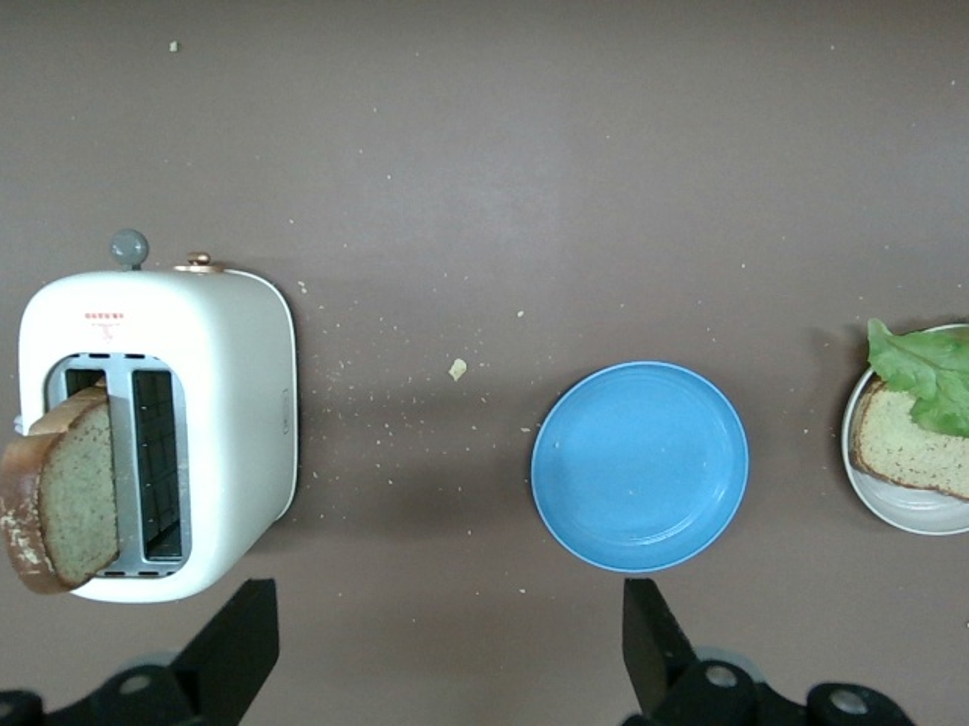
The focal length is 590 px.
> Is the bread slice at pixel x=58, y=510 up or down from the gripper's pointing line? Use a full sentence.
In the tool frame, pointing straight at the bread slice at pixel x=58, y=510 requires the gripper to move down.
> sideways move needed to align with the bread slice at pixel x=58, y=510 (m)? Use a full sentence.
The left/right displacement of the bread slice at pixel x=58, y=510 relative to the tool tip is 0.230 metres to the left.
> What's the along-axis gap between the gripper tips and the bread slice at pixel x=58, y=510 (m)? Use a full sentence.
For the fingertips to be even with the bread slice at pixel x=58, y=510, the arm must advance 0.156 metres.
